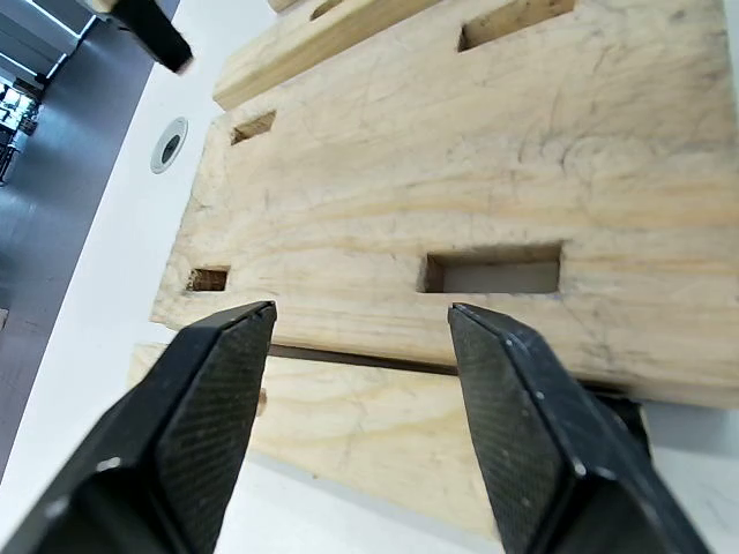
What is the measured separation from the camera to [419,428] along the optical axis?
0.330 feet

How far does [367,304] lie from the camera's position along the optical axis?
0.118 meters

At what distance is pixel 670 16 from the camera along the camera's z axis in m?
0.089

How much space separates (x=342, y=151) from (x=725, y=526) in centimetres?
16.2

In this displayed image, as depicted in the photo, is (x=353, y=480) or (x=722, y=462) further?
(x=353, y=480)

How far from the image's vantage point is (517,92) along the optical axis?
0.355 feet

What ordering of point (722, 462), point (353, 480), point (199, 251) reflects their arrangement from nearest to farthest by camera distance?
point (722, 462) → point (353, 480) → point (199, 251)

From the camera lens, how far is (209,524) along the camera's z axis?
2.53 inches

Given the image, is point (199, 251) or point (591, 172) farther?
point (199, 251)

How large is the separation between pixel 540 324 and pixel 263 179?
0.488 ft

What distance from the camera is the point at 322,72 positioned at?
0.175 m

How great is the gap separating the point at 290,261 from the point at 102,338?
0.248 meters

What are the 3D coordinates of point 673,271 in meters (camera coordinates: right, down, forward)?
(0.064, -0.005, 0.074)

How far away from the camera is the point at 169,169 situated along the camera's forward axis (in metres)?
0.319

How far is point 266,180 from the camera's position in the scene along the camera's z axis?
0.176m

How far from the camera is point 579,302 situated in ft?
0.269

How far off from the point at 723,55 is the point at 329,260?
0.396 ft

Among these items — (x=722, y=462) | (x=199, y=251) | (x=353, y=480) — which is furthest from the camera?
(x=199, y=251)

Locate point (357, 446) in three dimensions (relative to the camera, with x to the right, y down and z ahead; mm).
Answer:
(-4, 47, 110)

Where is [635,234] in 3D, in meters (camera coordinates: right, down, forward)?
(0.061, -0.014, 0.080)

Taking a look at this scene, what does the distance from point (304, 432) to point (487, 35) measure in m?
0.160

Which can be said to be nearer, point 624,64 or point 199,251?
point 624,64

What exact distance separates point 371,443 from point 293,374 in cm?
4.2
